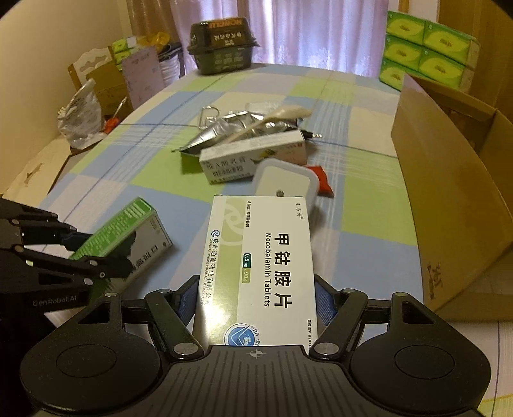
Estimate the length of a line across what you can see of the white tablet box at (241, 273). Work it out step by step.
Real size ≈ 6.3 cm
Edges: (201, 273), (314, 274)
Size in the image = √((314 - 201)² + (274 - 273)²) = 113 px
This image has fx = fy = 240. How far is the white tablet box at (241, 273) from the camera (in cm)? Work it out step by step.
Depth = focal length × real size / size in the image = 240 × 6.3 / 113 = 13.4 cm
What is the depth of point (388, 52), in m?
0.48
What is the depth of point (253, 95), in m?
0.48
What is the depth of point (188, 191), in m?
0.29
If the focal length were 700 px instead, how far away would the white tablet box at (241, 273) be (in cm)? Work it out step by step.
Depth = focal length × real size / size in the image = 700 × 6.3 / 113 = 39.0 cm
